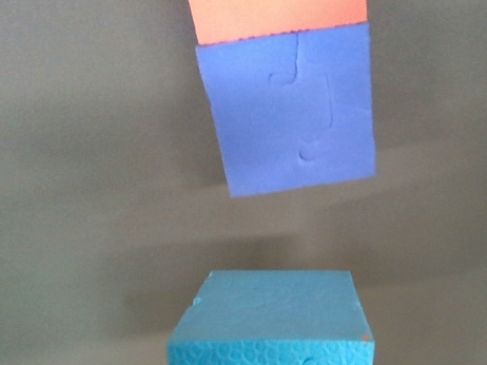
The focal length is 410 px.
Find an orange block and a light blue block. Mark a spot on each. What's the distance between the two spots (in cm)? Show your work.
Orange block: at (233, 5), depth ≈ 13.3 cm
Light blue block: at (271, 350), depth ≈ 11.4 cm
Gap in the image plane ≈ 10.8 cm
Depth gap = 13.3 - 11.4 = 1.9 cm
Straight-line distance = sqrt(gap in the image plane^2 + depth gap^2) = sqrt(10.8^2 + 1.9^2) = 11.0 cm
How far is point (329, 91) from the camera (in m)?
0.15
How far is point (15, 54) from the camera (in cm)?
18.4
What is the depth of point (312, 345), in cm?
11.4
